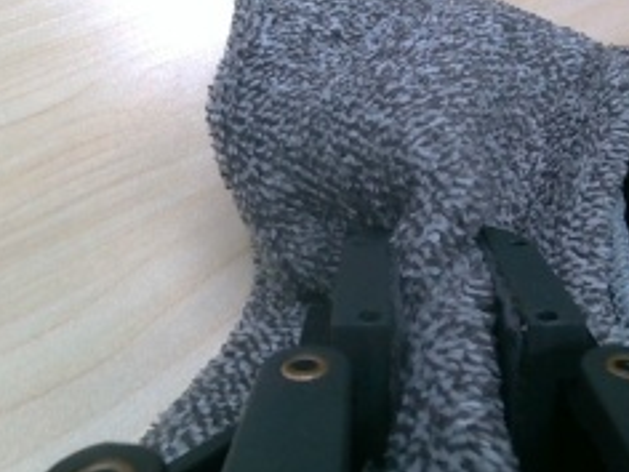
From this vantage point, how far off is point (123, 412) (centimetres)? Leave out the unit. 11.6
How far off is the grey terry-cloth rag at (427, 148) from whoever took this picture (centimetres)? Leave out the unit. 8.6
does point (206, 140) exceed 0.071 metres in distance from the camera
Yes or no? yes
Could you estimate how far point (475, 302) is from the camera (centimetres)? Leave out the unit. 7.7
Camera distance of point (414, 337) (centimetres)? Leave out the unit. 7.7
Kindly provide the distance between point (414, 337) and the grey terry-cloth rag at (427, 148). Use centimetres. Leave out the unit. 2.9
